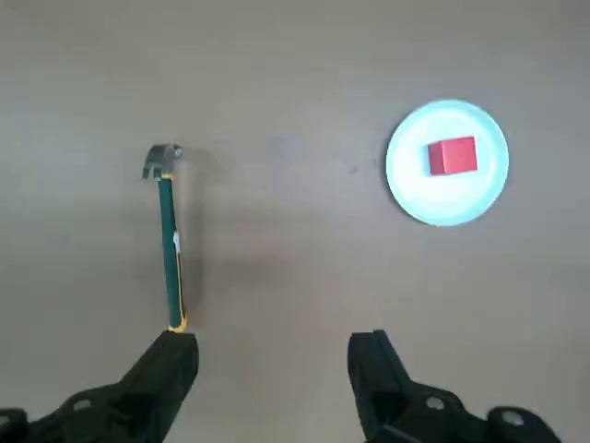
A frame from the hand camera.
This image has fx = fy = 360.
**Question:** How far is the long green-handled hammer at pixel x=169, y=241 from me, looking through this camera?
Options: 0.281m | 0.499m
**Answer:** 0.499m

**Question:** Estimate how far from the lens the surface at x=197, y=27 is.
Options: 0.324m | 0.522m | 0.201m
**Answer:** 0.522m

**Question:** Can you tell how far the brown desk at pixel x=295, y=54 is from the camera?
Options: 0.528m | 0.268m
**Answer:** 0.528m

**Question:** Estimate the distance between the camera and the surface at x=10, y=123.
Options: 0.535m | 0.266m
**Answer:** 0.535m

